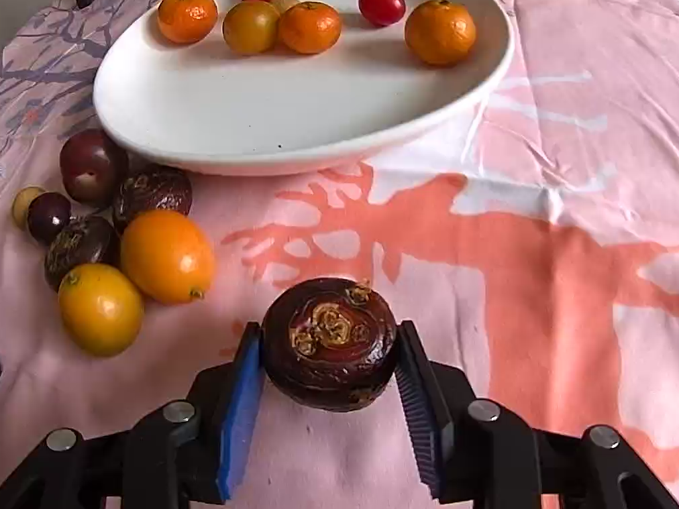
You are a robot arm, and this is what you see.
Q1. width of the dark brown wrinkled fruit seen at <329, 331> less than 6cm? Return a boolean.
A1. true

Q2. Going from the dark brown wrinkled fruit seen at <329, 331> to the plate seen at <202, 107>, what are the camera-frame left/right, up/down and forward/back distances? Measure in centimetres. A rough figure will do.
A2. 7 left / 10 up / 11 forward

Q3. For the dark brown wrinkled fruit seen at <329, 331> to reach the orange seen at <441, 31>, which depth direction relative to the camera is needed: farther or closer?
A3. farther

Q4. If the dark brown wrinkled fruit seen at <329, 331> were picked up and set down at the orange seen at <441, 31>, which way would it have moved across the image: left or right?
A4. right

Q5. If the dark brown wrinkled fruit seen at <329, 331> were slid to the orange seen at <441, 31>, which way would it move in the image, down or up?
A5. up

